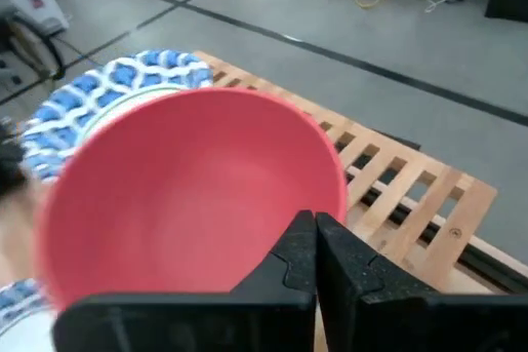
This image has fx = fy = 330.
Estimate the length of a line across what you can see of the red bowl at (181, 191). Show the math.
Real size ≈ 13.8 cm
Opposite edges: (44, 208), (343, 176)
Size in pixels = sqrt((343 - 44)^2 + (208 - 176)^2) = 301 px
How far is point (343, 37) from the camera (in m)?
2.50
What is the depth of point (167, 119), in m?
0.20
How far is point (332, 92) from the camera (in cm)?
210.0
